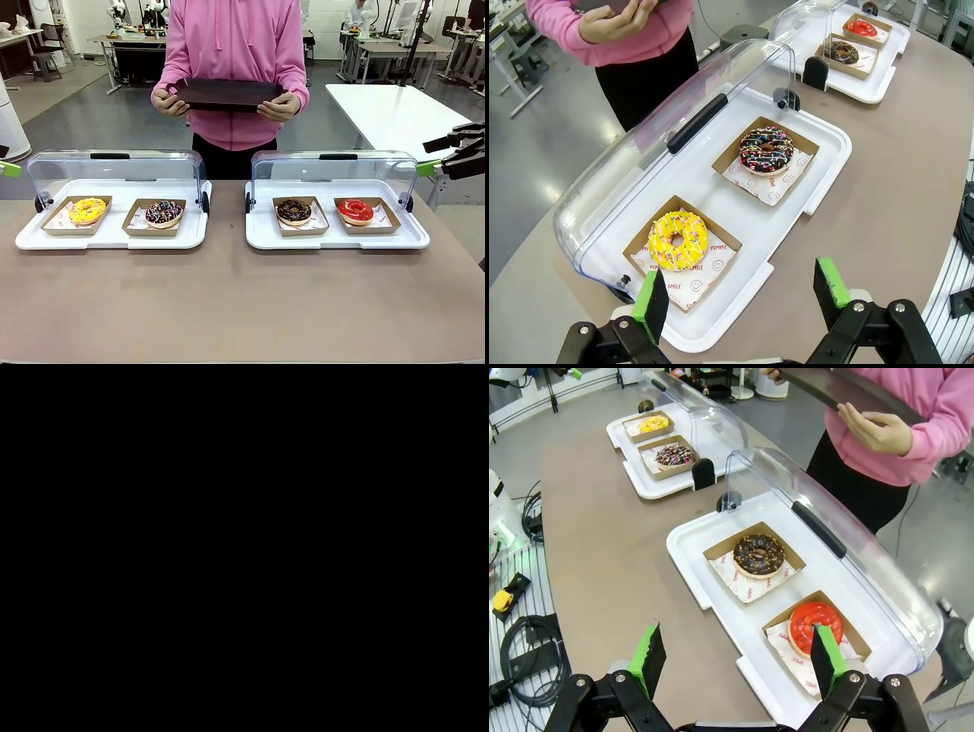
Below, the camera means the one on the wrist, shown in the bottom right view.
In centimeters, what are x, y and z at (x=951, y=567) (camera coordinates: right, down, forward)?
(178.0, 9.0, 172.1)

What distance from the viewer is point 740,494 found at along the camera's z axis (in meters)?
0.536

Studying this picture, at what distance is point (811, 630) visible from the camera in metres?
0.409

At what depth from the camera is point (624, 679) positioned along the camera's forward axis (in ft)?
0.296

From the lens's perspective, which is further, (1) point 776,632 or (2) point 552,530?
(2) point 552,530

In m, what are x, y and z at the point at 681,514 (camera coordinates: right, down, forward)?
(-0.109, -0.092, 0.590)

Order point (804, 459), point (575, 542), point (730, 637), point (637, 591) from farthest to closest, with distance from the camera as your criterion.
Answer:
1. point (804, 459)
2. point (575, 542)
3. point (637, 591)
4. point (730, 637)

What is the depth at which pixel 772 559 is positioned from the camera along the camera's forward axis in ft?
1.608

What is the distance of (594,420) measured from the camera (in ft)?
8.775

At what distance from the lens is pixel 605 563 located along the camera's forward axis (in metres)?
0.508

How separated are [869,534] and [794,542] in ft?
0.691

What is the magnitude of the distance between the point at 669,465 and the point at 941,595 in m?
1.982

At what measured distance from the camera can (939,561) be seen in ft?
5.721

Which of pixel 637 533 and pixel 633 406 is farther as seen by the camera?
pixel 633 406

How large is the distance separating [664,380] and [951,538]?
8.237 feet

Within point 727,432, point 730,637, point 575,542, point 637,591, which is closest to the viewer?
point 730,637

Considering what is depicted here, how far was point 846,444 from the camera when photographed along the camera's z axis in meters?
0.701

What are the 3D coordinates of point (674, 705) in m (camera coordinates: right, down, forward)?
(-0.087, 0.227, 0.368)

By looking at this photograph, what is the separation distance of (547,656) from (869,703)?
66.6 centimetres

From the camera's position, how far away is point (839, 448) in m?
0.736

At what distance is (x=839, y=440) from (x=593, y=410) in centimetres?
330.8

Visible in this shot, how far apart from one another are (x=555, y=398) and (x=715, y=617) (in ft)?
14.281

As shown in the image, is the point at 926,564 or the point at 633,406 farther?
the point at 633,406
